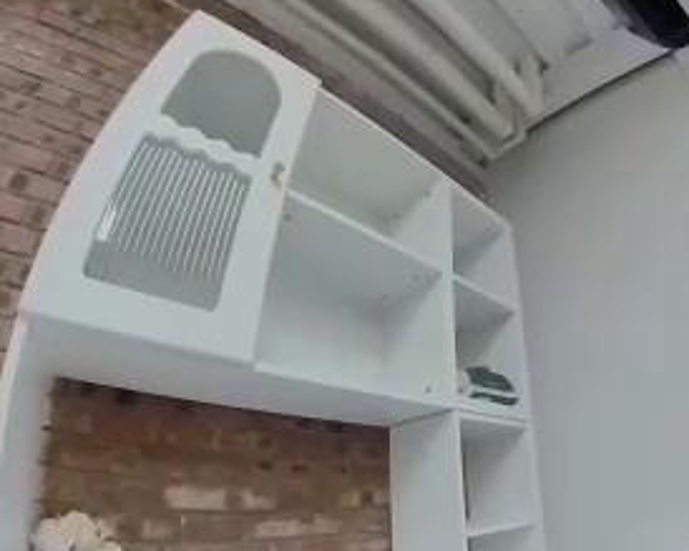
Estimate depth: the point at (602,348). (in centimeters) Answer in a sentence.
From the viewpoint of this photo, the point at (602,348) is 100.9cm away.
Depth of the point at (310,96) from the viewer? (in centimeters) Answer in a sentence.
The point at (310,96) lies at roughly 87.7cm from the camera.
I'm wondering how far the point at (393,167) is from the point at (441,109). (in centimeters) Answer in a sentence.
The point at (393,167) lies at a distance from the point at (441,109) of about 70.3cm.
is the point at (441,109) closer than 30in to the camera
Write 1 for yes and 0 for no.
0
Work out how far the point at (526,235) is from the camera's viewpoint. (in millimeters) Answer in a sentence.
The point at (526,235) appears at a camera distance of 1499mm.
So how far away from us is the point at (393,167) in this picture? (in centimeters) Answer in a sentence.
Along the camera's viewing axis, the point at (393,167) is 109.0cm out.
